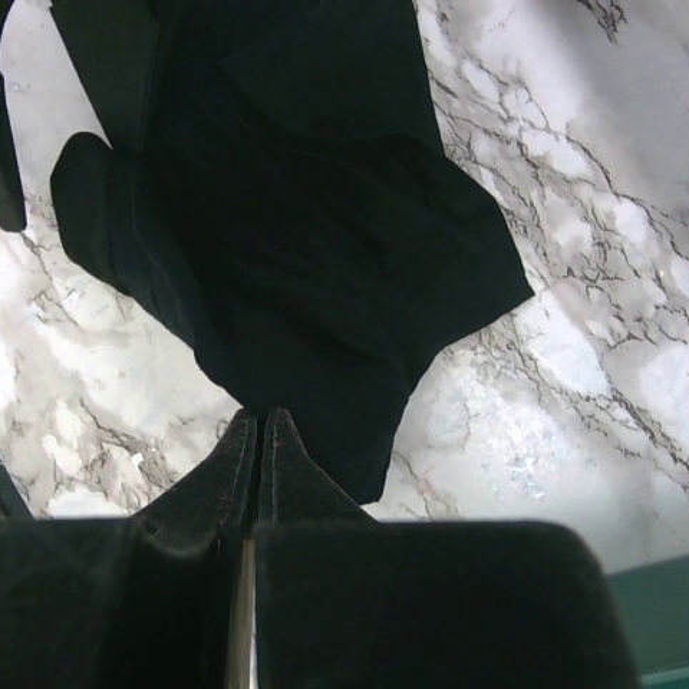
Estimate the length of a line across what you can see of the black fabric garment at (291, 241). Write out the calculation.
True size ≈ 16.6 cm
Endpoints: (195, 353), (426, 86)
Size in the image = sqrt((426 - 195)^2 + (353 - 86)^2) = 353 px
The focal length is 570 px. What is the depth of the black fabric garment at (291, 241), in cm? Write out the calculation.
Depth = focal length * true size / size in the image = 570 * 16.6 / 353 = 26.8 cm
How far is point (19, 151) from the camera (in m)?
0.298
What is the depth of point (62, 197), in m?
0.253
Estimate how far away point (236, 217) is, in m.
0.266
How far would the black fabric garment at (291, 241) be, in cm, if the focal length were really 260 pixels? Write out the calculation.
Depth = focal length * true size / size in the image = 260 * 16.6 / 353 = 12.2 cm
